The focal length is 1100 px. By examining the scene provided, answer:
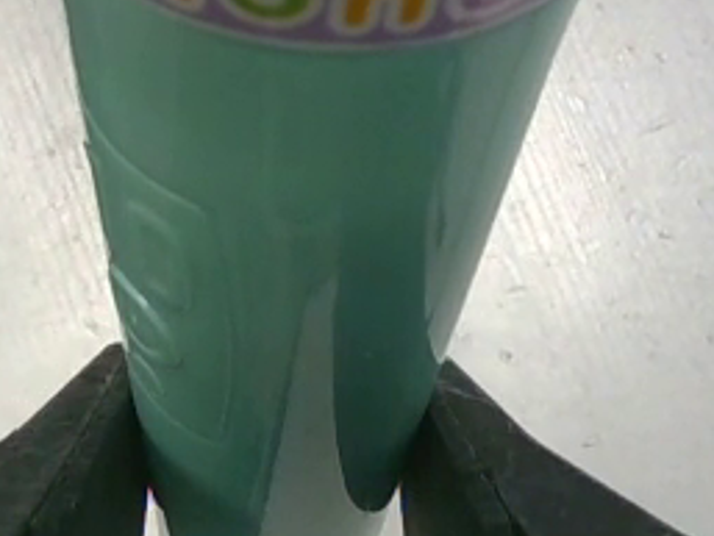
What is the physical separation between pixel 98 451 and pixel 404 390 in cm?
3.0

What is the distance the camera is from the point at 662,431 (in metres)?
0.358

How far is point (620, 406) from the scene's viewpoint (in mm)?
360

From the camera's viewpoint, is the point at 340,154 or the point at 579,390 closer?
the point at 340,154

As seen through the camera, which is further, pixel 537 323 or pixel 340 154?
pixel 537 323

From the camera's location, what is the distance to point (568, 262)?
36.5 centimetres

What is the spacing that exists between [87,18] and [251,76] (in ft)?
0.038

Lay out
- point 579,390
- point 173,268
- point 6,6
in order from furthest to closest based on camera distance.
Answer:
point 6,6
point 579,390
point 173,268

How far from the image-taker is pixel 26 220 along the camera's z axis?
1.259 feet

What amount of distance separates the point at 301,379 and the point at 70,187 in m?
0.308

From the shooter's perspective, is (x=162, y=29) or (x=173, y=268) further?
(x=173, y=268)

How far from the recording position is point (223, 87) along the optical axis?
6.3 cm

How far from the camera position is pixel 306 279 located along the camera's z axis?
7.9cm

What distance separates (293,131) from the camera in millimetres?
66

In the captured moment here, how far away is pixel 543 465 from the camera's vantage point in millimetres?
103

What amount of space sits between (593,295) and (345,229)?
299mm

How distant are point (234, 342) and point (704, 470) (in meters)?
0.300

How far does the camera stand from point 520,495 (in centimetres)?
9.5

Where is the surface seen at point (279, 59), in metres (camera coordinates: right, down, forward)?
(-0.004, -0.012, 0.060)

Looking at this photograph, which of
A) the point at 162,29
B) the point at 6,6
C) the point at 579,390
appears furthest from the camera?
the point at 6,6

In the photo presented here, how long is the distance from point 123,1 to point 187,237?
0.021 m

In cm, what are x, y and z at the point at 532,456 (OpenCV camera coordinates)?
(1.7, 1.8, 10.6)

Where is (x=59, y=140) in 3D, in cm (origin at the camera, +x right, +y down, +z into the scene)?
(-10.6, -4.6, 38.5)
